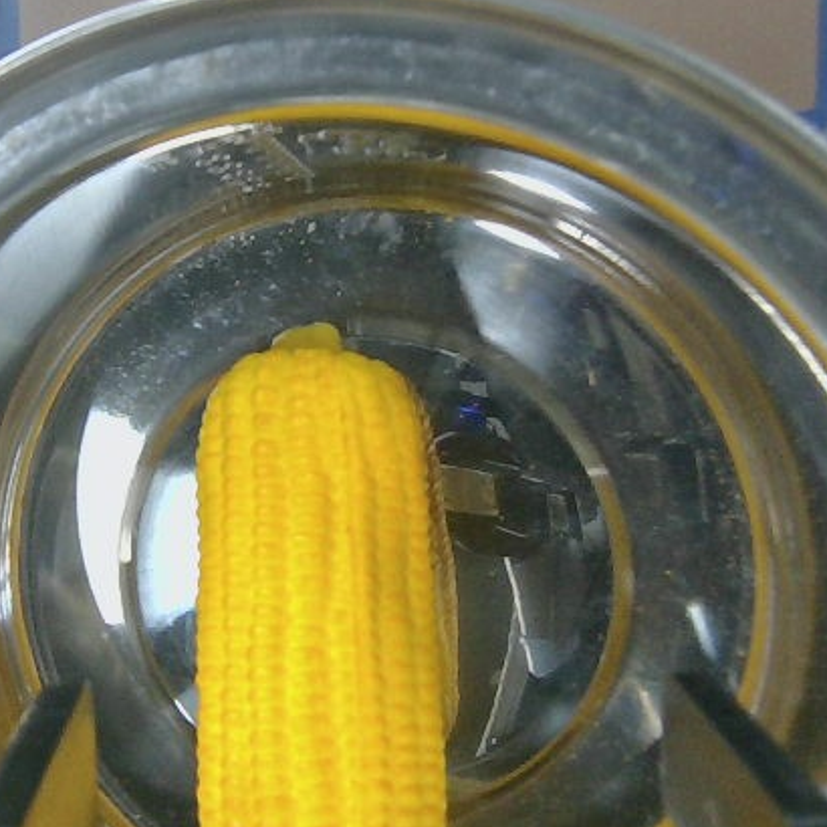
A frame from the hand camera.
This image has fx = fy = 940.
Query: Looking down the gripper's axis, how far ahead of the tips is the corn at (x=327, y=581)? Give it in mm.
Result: 19
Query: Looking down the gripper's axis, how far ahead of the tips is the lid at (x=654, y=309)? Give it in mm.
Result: 46
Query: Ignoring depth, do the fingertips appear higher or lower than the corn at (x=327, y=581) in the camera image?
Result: lower
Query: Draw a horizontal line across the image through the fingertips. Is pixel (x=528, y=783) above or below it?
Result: below
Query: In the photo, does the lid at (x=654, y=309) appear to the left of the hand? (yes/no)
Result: no
